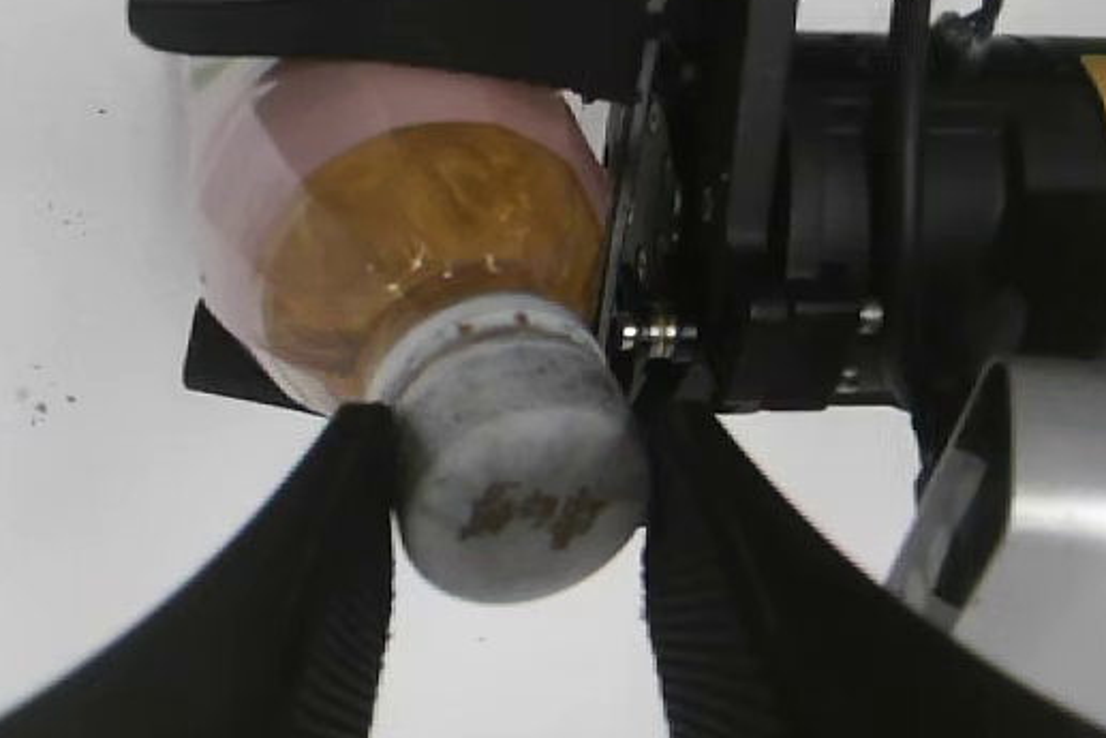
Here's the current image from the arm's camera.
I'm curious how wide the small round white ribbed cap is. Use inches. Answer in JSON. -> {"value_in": 1.0}
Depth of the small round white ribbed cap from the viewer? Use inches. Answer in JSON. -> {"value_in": 4.2}
